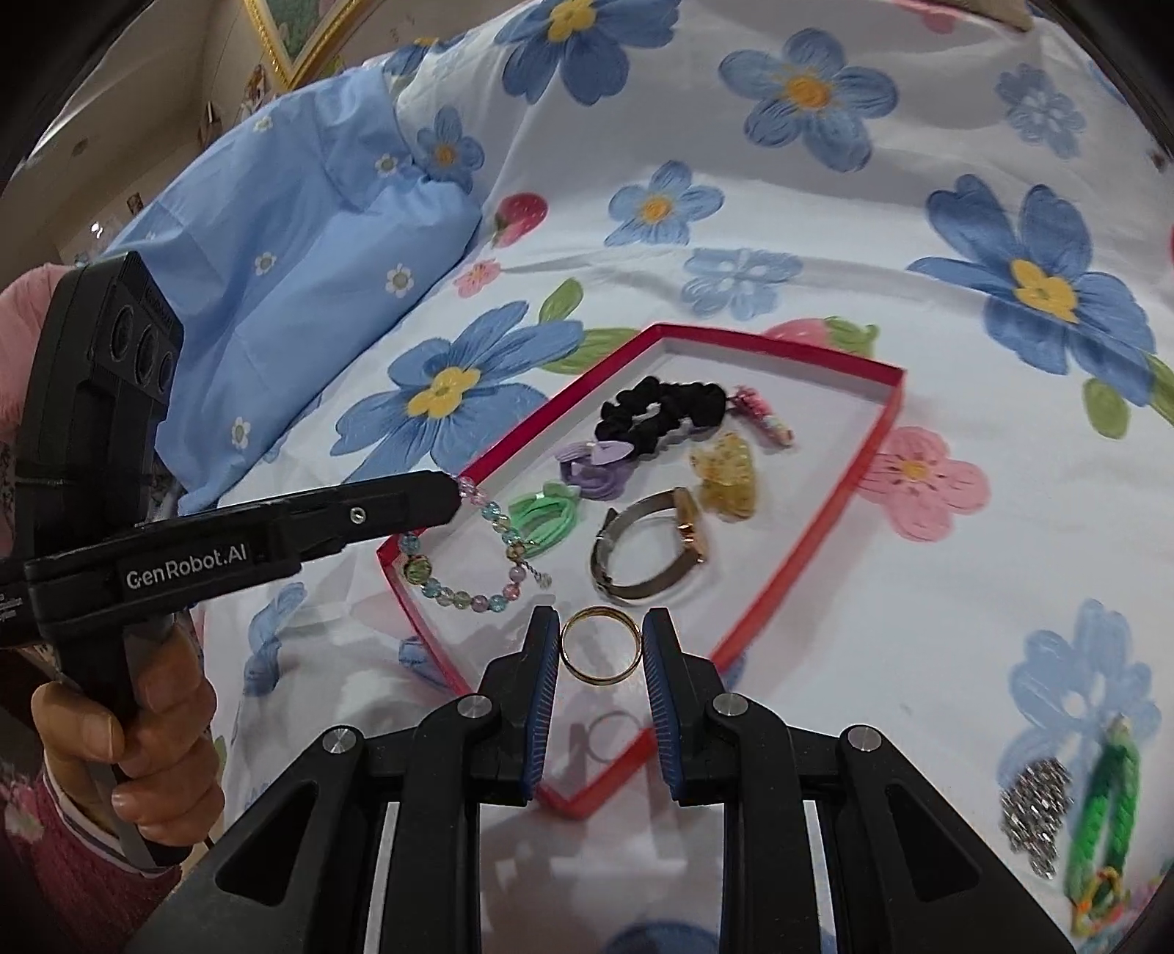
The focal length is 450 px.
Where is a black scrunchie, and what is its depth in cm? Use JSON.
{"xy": [698, 402], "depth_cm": 27.2}
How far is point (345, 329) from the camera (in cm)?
53.3
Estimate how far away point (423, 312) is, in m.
0.559
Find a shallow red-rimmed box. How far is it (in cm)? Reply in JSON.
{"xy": [817, 372], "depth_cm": 26.8}
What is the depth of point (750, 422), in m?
0.270
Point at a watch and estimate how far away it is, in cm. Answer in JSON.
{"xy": [695, 548], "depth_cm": 20.5}
